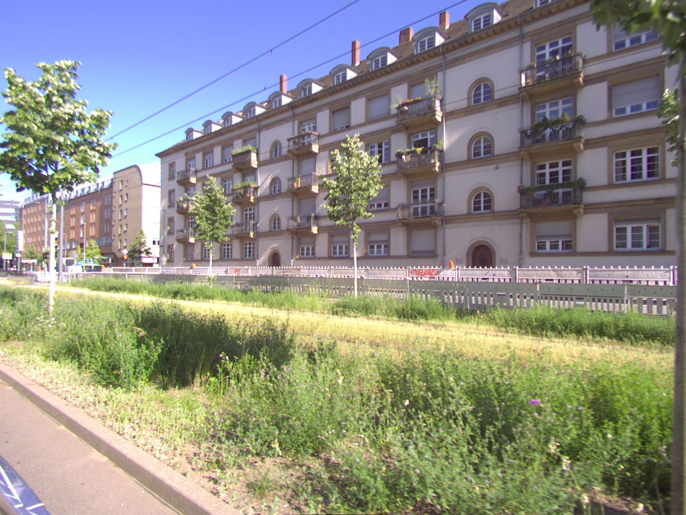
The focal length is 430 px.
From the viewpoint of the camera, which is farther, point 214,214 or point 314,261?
point 314,261

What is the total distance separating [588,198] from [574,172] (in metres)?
1.50

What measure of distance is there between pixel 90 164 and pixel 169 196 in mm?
45045

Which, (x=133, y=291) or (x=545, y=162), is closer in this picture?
(x=545, y=162)

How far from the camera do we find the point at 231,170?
138ft

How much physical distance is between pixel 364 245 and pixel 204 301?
556 inches

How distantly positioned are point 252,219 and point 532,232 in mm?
25239

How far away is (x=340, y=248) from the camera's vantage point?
32.7 m

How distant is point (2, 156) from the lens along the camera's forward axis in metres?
7.91

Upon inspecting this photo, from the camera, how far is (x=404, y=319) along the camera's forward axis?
41.4ft

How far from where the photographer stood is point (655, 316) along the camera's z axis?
10741 millimetres

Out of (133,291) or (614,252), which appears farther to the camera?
(133,291)

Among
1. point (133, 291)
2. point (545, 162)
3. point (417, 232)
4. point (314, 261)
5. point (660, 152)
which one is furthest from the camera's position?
point (314, 261)

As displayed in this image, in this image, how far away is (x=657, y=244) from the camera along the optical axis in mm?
19949

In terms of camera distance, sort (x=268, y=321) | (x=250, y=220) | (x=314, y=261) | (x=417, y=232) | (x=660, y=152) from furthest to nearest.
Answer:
(x=250, y=220) > (x=314, y=261) > (x=417, y=232) > (x=660, y=152) > (x=268, y=321)

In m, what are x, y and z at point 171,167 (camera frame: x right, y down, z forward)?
(-20.20, -10.33, 50.29)

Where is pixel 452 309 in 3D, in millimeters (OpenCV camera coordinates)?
(3323, 1533, 12970)

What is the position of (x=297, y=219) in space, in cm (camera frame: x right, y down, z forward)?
(-377, -306, 3539)

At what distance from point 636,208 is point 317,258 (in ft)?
68.6

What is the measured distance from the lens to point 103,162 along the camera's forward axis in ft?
29.4

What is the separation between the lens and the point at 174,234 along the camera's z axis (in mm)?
49252

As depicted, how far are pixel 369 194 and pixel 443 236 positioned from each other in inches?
461

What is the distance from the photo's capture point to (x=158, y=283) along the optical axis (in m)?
27.9
